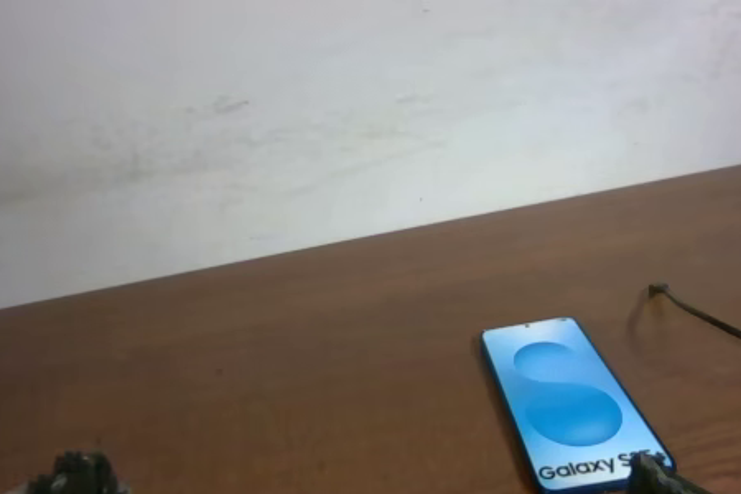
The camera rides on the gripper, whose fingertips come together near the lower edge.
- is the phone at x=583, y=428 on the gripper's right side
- yes
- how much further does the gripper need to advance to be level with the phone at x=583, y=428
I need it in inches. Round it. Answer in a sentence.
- To be level with the phone at x=583, y=428, the gripper must still advance 7 inches.
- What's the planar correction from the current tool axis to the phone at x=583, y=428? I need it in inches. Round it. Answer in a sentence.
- Aligning the claw with the phone at x=583, y=428 in the gripper's frame takes 5 inches to the right and 5 inches down.
